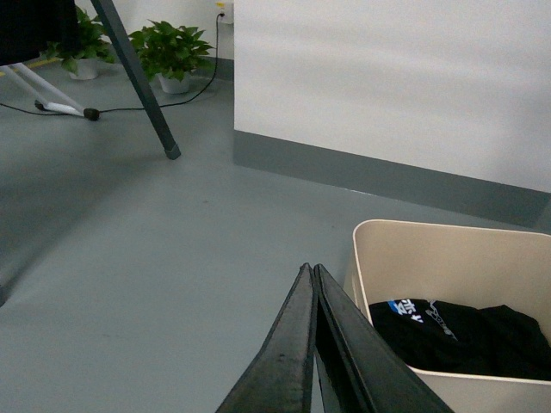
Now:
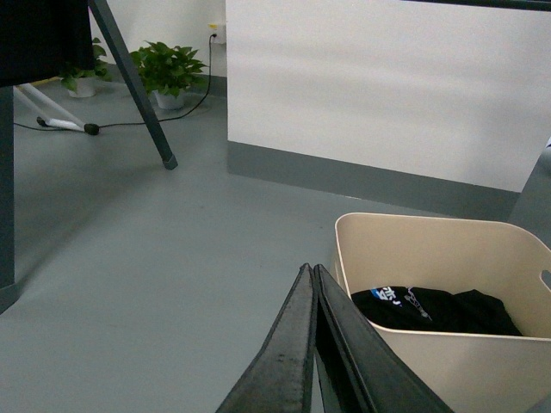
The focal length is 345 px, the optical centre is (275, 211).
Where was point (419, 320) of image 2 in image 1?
[442, 339]
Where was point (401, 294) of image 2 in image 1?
[422, 308]
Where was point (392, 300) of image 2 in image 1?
[411, 314]
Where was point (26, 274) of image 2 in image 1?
[13, 276]
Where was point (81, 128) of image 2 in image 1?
[80, 113]
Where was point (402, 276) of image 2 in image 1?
[423, 288]
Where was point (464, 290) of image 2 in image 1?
[492, 305]
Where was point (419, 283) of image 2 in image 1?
[443, 296]
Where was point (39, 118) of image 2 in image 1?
[36, 101]
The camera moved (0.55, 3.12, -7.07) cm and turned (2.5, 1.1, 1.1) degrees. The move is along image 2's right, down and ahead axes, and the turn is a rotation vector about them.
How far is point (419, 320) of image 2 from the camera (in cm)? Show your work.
Same point in image 1: (442, 339)
Lens distortion: small
Corrected for the turn = (442, 339) rotated by (-2.5, -1.1, -1.1) degrees = (439, 352)
Parallax in y = 352 − 320 = 32 px
Pixels from centre = 352 − 211 = 141 px
Depth = (focal length × move down − pixels from centre × move ahead) ÷ parallax = (345 × 3.12 − 141 × (-7.07)) ÷ 32 = (1076.4 − (-996.87)) ÷ 32 = 2073.27 ÷ 32 = 64.8 cm
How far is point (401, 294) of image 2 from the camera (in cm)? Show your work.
Same point in image 1: (422, 308)
Lens distortion: small
Corrected for the turn = (422, 308) rotated by (-2.5, -1.1, -1.1) degrees = (418, 321)
Parallax in y = 321 − 294 = 27 px
Pixels from centre = 321 − 211 = 110 px
Depth = (focal length × move down − pixels from centre × move ahead) ÷ parallax = (345 × 3.12 − 110 × (-7.07)) ÷ 27 = (1076.4 − (-777.7)) ÷ 27 = 1854.1 ÷ 27 = 68.7 cm
